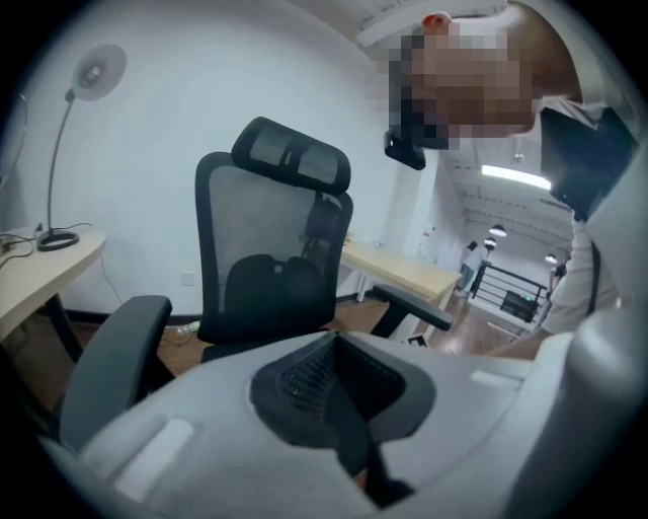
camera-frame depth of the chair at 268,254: The distance between the lens and the chair at 268,254 is 40.1 cm.
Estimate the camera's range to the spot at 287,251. The depth of the spot at 287,251 is 42.8 cm.
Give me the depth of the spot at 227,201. The depth of the spot at 227,201 is 31.7 cm.
